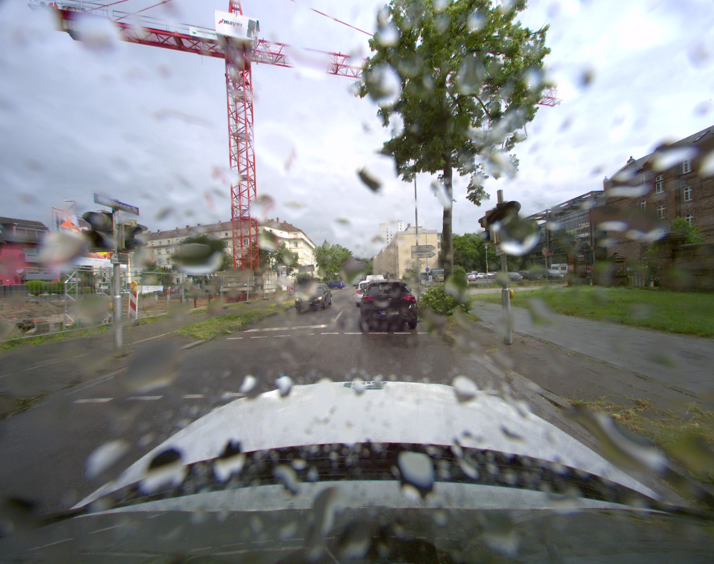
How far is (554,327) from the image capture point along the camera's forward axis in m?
6.64

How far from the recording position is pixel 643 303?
858 centimetres

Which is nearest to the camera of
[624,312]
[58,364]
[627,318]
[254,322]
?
[58,364]

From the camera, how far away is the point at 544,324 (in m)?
7.03

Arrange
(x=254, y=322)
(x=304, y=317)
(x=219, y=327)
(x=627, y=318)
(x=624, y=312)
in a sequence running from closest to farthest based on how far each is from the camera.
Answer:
(x=627, y=318) → (x=624, y=312) → (x=219, y=327) → (x=254, y=322) → (x=304, y=317)

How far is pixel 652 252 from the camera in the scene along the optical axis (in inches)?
579

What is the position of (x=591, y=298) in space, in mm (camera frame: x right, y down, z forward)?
(8914, 713, 10379)

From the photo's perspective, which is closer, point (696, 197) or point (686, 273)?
point (686, 273)

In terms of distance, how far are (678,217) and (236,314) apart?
166ft

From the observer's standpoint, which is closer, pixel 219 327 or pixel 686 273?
pixel 219 327

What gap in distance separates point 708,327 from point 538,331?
2920mm

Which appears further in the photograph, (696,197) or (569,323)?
(696,197)

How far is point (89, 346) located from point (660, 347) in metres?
12.0

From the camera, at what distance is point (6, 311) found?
107ft

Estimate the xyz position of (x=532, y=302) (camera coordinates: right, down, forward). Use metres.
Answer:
(7.37, 0.93, 11.51)

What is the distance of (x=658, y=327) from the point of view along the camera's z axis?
5915 millimetres

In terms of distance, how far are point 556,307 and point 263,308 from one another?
44.6 ft

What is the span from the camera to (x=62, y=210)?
9.87 meters

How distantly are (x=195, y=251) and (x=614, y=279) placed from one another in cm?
4846

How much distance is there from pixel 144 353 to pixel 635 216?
66.2 metres

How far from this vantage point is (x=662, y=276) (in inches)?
531

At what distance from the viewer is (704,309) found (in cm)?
690

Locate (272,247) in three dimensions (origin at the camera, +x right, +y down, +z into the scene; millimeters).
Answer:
(-13168, -4754, 39333)
